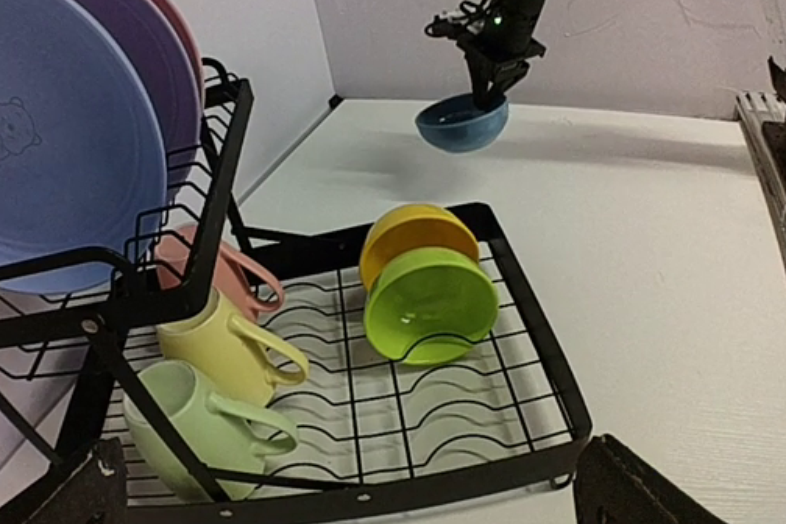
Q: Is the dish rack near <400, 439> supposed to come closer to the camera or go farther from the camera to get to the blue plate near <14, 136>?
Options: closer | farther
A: closer
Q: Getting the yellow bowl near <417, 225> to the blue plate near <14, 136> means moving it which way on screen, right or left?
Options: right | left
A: left
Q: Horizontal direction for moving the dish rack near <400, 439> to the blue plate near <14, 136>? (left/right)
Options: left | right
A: left
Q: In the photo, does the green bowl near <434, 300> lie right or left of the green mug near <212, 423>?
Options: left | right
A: right
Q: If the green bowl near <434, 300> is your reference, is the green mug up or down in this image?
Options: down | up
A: down
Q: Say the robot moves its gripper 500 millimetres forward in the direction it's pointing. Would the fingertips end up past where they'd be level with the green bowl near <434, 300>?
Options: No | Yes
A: Yes
